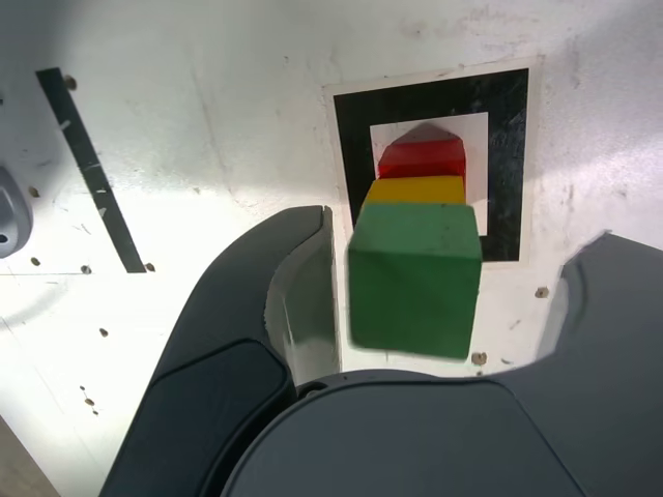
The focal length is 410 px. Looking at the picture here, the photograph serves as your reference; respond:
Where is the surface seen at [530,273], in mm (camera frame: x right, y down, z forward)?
(120, 15, 239)

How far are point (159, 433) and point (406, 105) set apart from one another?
0.638 ft

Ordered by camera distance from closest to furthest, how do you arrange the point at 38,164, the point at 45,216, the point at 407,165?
the point at 407,165 → the point at 38,164 → the point at 45,216

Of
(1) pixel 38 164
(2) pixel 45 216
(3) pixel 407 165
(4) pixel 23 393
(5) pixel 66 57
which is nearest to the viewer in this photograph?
(3) pixel 407 165

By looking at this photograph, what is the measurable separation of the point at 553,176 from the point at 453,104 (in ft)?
0.21

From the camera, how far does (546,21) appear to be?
0.18 meters

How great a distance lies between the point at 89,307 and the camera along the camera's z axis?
0.35 m

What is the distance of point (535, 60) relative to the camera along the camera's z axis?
0.19 metres

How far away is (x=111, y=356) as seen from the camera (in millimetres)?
377

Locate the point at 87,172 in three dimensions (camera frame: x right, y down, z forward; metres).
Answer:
(-0.170, -0.054, 0.282)

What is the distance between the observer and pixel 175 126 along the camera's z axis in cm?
24.9

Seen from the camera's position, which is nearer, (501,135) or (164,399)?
(164,399)

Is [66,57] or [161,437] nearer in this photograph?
[161,437]

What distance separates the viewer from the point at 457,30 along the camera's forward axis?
0.624 feet

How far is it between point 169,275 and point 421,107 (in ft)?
0.72

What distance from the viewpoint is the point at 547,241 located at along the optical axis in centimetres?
22.7

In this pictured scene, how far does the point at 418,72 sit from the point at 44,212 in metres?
0.29

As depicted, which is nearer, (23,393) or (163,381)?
(163,381)

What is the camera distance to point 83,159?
278 millimetres

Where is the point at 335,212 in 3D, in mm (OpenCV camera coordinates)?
(4, -23, 251)

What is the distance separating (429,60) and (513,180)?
0.08m

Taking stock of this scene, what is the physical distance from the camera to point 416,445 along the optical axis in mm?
52

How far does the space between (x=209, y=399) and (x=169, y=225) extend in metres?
0.24
